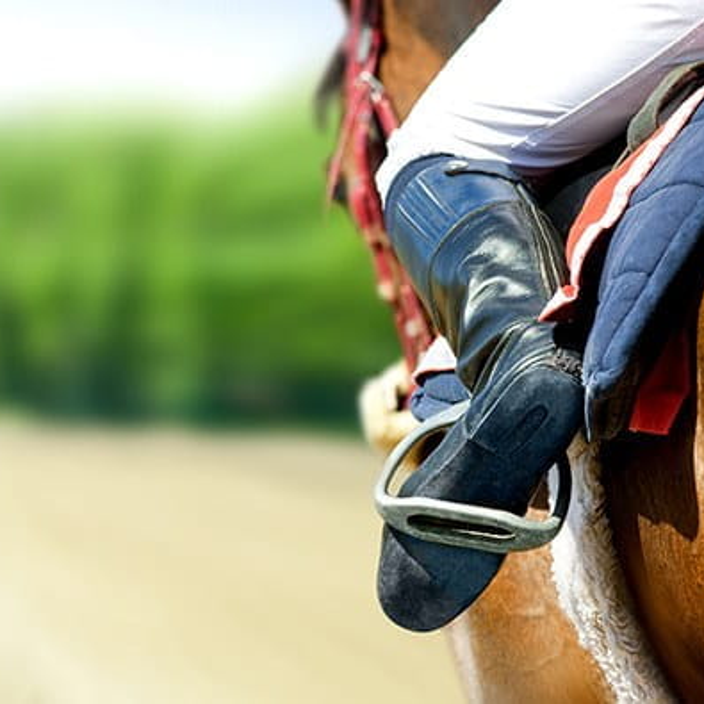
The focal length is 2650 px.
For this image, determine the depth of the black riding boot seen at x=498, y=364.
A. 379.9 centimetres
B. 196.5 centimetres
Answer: B. 196.5 centimetres
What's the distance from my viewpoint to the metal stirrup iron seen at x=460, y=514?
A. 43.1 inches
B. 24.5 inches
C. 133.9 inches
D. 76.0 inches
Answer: D. 76.0 inches
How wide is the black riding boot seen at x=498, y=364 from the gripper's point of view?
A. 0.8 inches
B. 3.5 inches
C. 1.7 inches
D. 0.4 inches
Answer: B. 3.5 inches
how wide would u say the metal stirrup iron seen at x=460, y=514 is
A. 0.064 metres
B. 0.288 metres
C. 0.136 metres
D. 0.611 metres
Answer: C. 0.136 metres
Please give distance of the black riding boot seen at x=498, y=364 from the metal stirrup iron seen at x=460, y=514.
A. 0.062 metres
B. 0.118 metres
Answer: B. 0.118 metres
